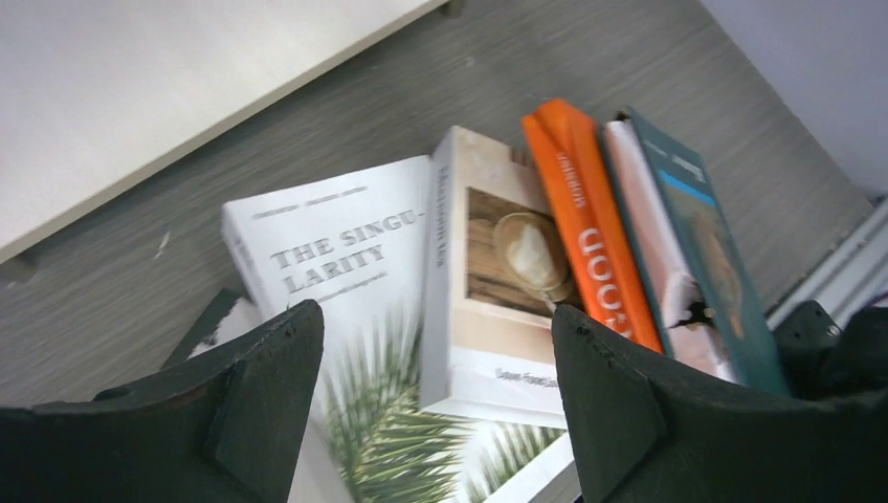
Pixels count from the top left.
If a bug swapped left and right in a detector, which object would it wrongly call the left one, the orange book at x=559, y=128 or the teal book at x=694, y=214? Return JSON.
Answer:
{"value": "the teal book"}
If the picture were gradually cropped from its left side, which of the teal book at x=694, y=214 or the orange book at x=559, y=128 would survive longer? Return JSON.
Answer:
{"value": "the teal book"}
